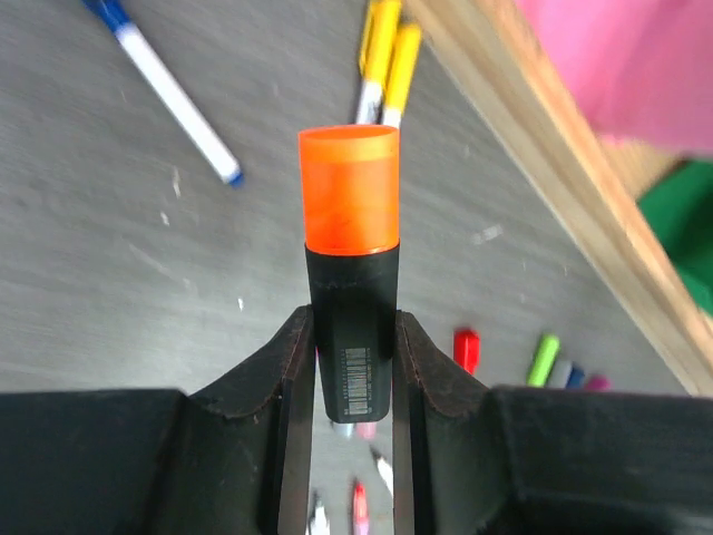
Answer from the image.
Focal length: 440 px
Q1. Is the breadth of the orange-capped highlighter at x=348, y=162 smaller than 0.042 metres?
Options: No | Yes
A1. Yes

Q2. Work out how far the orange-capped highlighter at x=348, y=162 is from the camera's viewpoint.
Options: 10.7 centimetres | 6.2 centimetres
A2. 10.7 centimetres

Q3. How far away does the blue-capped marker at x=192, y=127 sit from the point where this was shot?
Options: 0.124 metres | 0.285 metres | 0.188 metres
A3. 0.188 metres

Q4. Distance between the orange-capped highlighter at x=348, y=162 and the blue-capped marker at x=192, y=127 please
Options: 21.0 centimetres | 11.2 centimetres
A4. 11.2 centimetres

